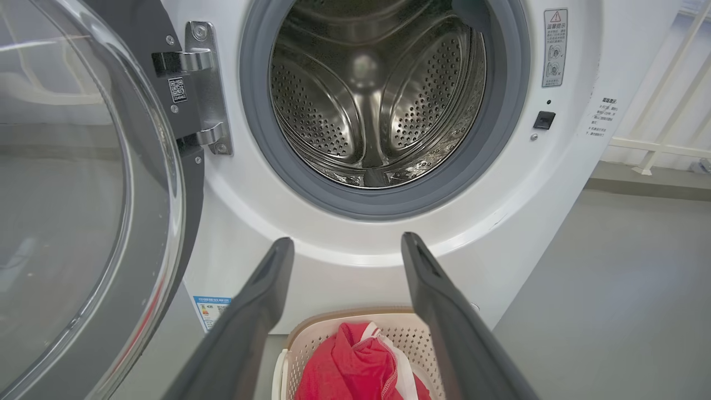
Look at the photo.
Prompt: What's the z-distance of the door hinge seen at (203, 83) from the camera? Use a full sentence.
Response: The door hinge seen at (203, 83) is at a depth of 27.3 cm.

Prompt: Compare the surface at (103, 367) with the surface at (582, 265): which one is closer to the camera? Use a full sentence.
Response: Comparing how far the surface at (103, 367) and the surface at (582, 265) are from the camera, the nearer is the surface at (103, 367).

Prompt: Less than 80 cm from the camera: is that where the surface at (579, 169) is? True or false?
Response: true

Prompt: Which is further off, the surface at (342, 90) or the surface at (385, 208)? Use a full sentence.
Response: Of the surface at (342, 90) and the surface at (385, 208), the more distant from the viewpoint is the surface at (342, 90).

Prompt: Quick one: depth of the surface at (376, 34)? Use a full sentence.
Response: The surface at (376, 34) lies at roughly 51.7 cm from the camera.

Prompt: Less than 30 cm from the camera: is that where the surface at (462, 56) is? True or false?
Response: false

